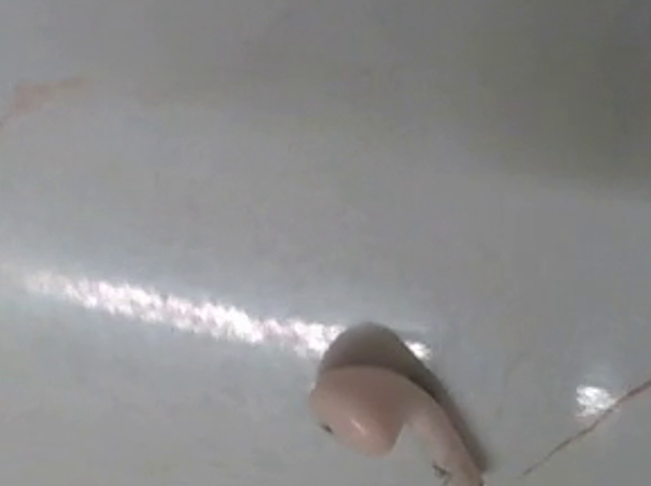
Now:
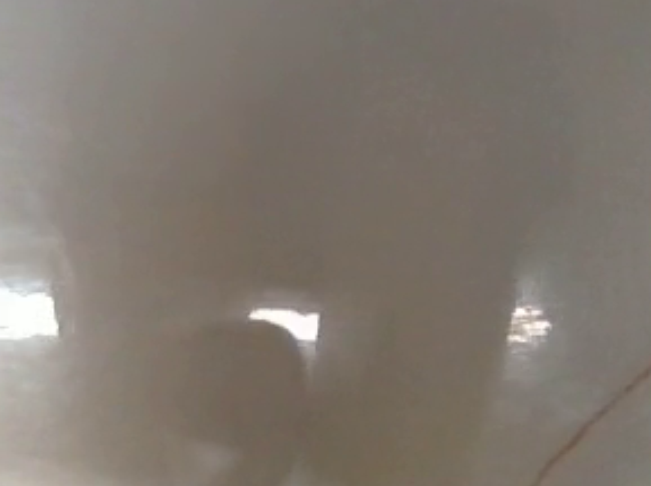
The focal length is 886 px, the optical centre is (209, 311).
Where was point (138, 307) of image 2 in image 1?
[467, 138]
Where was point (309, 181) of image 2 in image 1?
[617, 62]
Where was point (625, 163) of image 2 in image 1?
out of view
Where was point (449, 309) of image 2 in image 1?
out of view
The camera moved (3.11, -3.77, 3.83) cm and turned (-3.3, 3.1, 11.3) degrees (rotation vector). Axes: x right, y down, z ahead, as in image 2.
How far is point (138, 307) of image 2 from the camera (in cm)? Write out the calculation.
In image 1: (467, 138)
Lens distortion: small
Corrected for the turn = (467, 138) rotated by (3.3, -3.1, -11.3) degrees = (376, 44)
Shift in y = 44 - 307 = -263 px
Pixels from centre = 44 - 311 = -267 px
Depth = (focal length · move down - pixels from centre · move ahead) / shift = (886 · (-3.77) - (-267) · 3.83) / (-263) = (-3340.22 - (-1022.61)) / (-263) = -2317.61 / (-263) = 8.8 cm
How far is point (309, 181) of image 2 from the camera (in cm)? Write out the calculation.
In image 1: (617, 62)
Lens distortion: small
Corrected for the turn = (617, 62) rotated by (3.3, -3.1, -11.3) degrees = (507, -59)
Shift in y = -59 - 181 = -240 px
Pixels from centre = -59 - 311 = -370 px
Depth = (focal length · move down - pixels from centre · move ahead) / shift = (886 · (-3.77) - (-370) · 3.83) / (-240) = (-3340.22 - (-1417.1)) / (-240) = -1923.12 / (-240) = 8.0 cm
